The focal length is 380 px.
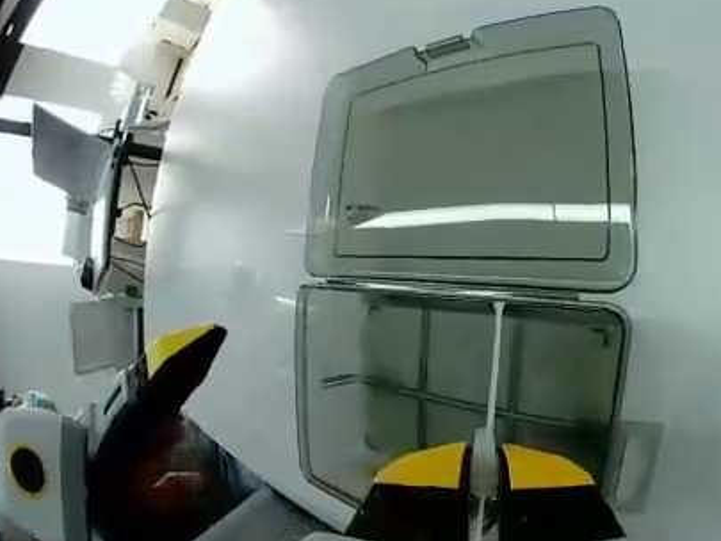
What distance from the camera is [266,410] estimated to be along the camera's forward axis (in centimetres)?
31.4

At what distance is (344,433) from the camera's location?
21.9 cm

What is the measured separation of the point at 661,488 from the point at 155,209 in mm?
795

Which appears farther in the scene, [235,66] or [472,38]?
[235,66]

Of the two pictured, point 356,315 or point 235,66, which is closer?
point 356,315

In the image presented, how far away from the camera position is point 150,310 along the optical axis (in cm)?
62.2

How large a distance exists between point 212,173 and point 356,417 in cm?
35.2

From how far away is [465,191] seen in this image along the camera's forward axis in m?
0.15

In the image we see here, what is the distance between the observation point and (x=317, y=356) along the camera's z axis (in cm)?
21.0

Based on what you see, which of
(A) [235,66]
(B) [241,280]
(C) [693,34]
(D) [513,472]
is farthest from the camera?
(A) [235,66]

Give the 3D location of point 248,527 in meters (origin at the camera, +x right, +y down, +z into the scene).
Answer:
(-0.124, 0.230, 0.280)

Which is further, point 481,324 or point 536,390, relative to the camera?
point 481,324

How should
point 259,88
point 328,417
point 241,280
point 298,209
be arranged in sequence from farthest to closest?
point 259,88
point 241,280
point 298,209
point 328,417

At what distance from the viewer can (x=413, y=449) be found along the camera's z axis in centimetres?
20.0

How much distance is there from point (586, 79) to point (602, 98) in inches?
0.47

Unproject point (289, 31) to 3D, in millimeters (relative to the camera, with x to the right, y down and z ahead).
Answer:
(-102, -269, 366)

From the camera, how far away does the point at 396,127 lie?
7.21 inches

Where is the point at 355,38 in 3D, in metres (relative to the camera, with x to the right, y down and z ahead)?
(-0.018, -0.194, 0.275)

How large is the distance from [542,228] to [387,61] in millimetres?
121

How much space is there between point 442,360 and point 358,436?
0.275ft

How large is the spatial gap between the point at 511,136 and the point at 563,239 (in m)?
0.05

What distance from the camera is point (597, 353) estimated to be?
0.14 meters

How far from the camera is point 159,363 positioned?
6.09 inches
